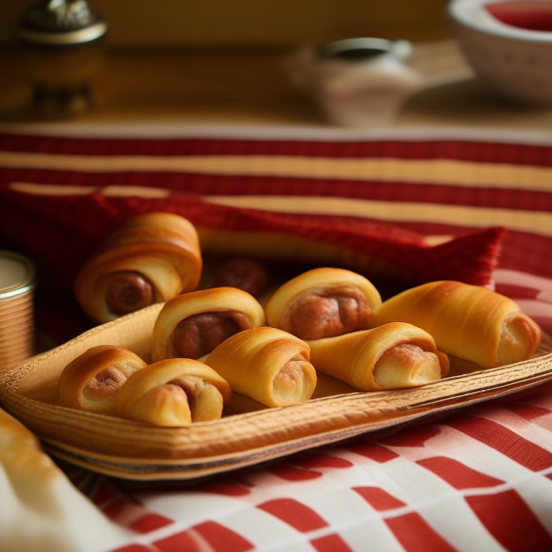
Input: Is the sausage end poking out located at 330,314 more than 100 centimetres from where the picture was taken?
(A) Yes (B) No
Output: (B)
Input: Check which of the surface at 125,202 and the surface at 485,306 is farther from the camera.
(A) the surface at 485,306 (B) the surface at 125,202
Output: (B)
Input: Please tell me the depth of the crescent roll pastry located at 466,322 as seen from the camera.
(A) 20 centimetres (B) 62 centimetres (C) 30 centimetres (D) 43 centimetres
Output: (D)
